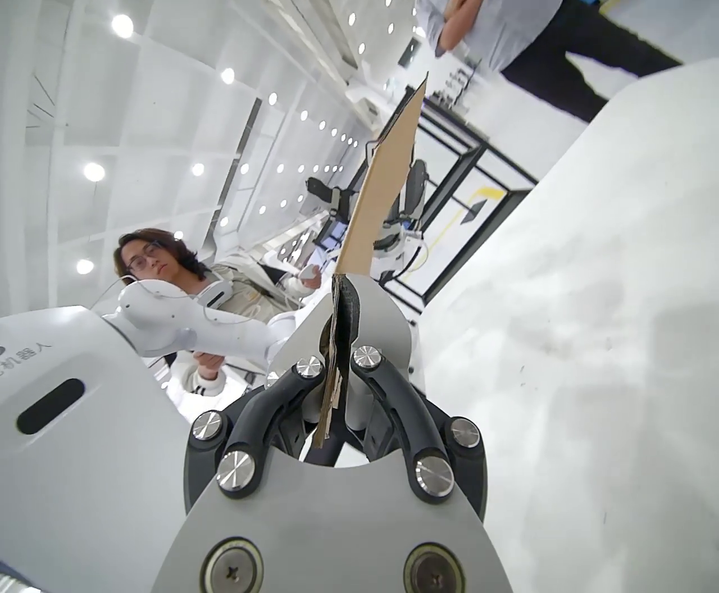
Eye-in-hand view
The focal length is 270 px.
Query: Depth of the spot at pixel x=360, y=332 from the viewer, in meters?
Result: Approx. 0.098 meters.
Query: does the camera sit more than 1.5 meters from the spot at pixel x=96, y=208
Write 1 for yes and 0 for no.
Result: 1
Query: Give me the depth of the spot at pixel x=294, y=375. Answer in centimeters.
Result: Approx. 8.3 centimeters.
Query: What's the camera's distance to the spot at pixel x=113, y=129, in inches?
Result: Approx. 97.9 inches.
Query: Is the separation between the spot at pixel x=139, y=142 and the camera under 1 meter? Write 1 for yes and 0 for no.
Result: 0
